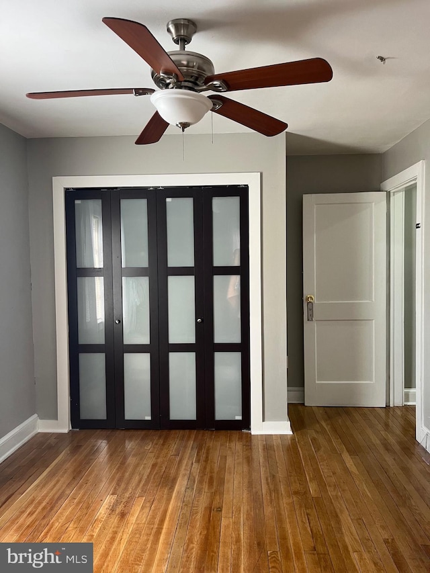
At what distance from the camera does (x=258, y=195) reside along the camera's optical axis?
3.74 metres

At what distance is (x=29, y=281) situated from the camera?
3873mm

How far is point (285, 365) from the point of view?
383cm

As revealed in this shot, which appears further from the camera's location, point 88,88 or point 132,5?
point 88,88

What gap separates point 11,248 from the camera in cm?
358

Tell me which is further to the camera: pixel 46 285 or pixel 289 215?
pixel 289 215

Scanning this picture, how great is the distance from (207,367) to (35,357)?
1.51m

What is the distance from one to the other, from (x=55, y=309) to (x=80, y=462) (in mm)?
1308

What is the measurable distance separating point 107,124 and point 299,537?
3081 millimetres

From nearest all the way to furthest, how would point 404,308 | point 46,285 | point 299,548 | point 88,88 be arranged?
1. point 299,548
2. point 88,88
3. point 46,285
4. point 404,308

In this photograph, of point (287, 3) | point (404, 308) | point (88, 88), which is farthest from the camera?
point (404, 308)

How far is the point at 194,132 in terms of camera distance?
3742mm

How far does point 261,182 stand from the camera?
3746mm

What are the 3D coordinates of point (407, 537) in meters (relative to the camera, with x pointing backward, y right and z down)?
(-2.36, 1.01, 1.32)

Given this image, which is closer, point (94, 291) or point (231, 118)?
point (231, 118)

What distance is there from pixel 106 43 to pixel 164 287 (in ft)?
6.75

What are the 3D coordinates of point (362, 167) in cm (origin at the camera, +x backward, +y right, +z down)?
(-458, 150, -121)

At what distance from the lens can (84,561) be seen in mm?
2205

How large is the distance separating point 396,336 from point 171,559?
3167mm

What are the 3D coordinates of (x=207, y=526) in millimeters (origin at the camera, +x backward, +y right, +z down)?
(-2482, -39, 1323)

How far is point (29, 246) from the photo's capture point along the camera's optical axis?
12.7 feet

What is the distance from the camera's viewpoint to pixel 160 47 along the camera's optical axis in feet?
5.16

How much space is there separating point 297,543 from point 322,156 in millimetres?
3554
